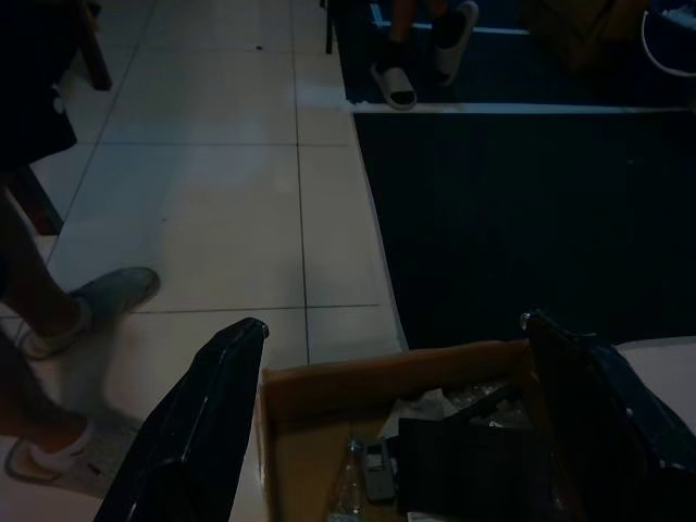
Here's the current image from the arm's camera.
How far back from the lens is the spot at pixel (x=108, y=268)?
94 centimeters
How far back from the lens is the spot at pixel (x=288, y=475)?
73 centimeters
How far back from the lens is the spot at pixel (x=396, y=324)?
93 centimeters
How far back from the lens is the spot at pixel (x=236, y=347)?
9 centimeters
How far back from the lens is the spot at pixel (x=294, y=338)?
89 centimeters
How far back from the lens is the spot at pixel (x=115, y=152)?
115 centimeters
